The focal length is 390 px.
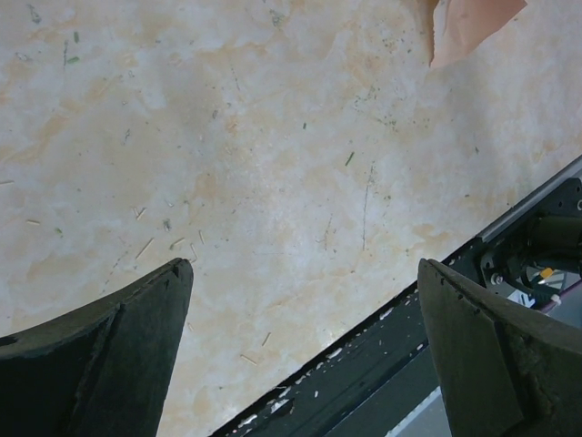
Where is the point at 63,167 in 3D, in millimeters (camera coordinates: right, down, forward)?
(-142, -31, 247)

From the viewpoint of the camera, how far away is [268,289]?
31.9cm

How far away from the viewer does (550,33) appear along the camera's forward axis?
434 mm

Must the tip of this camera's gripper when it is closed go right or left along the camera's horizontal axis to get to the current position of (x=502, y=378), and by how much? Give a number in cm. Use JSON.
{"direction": "right", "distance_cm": 4.2}

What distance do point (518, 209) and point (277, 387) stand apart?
334mm

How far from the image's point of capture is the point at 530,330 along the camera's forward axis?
81mm

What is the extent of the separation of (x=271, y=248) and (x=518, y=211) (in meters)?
0.310

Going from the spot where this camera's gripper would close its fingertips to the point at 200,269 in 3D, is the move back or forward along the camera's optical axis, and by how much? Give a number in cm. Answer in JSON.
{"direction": "forward", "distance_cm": 14.4}

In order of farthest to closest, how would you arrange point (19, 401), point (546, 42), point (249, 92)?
point (546, 42) > point (249, 92) > point (19, 401)

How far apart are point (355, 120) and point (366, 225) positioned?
93mm

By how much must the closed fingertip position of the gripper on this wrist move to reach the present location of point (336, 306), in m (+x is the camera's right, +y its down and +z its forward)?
(0.036, 0.059, 0.202)

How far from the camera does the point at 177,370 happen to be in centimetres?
29.5

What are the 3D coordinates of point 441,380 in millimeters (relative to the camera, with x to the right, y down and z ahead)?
(48, 52, 124)

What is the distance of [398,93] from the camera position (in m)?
0.352

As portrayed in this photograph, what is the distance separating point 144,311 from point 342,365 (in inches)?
11.34

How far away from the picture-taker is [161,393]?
12.2 centimetres

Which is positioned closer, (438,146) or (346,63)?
(346,63)

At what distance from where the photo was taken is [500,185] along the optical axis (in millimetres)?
427

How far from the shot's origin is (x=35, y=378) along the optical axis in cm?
6.6

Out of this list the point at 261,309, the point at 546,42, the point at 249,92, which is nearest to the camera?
the point at 249,92

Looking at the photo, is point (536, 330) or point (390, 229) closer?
point (536, 330)

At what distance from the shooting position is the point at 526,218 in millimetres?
438

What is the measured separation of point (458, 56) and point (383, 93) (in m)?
0.102

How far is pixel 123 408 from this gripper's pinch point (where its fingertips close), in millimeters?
75

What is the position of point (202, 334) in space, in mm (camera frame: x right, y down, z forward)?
(-67, 88, 300)

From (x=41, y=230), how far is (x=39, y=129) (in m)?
0.061

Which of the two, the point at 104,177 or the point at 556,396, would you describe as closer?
the point at 556,396
